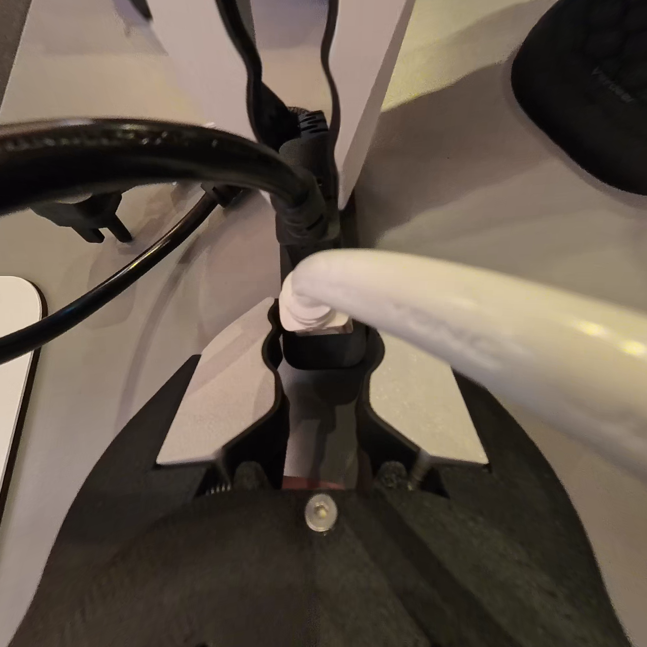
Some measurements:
Prompt: Guess how far point (573, 633) is from the lens. In m, please. A rough figure will do. Use a full sentence.
Response: The distance between the lens and point (573, 633) is 0.04 m.

Prompt: Guess how far point (359, 342) is from the lens. In m, please. A rough figure will do. Use a full sentence.
Response: The distance between the lens and point (359, 342) is 0.12 m.

Prompt: Guess how far point (170, 310) is from the lens. In m, please. A rough figure will do. Use a full sentence.
Response: The distance between the lens and point (170, 310) is 0.16 m.

Prompt: Guess how far point (344, 451) is from the lens. In m, please. A rough figure will do. Use a full sentence.
Response: The distance between the lens and point (344, 451) is 0.13 m.

Prompt: Guess how far point (544, 27) is from the lens. In m, please. A rough figure will do. Use a full sentence.
Response: The distance between the lens and point (544, 27) is 0.14 m.

